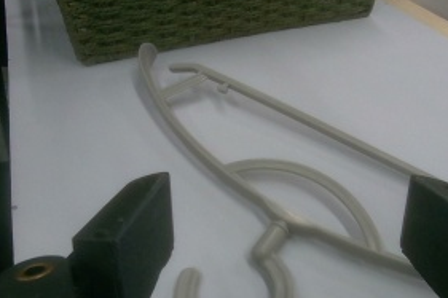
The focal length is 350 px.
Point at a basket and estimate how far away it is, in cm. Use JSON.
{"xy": [172, 13], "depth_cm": 35.0}
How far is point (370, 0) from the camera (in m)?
0.46
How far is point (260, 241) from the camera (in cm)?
21.1
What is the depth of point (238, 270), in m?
0.20
